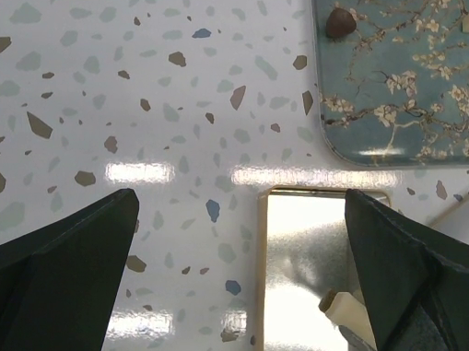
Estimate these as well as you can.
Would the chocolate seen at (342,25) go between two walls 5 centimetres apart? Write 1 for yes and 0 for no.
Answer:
1
